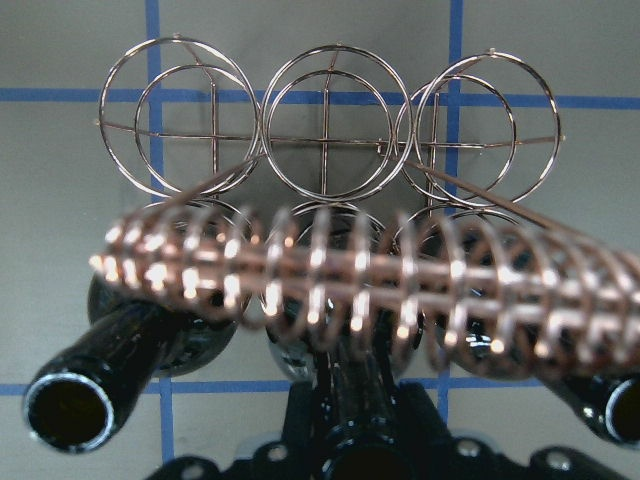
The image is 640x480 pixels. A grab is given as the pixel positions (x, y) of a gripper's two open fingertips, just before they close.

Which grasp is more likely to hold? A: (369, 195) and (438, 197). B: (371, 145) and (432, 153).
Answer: B

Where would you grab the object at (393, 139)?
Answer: [[371, 140], [437, 144]]

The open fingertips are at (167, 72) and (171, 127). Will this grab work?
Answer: No

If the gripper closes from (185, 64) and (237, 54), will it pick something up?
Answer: No

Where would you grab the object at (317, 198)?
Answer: [[260, 201], [293, 120]]

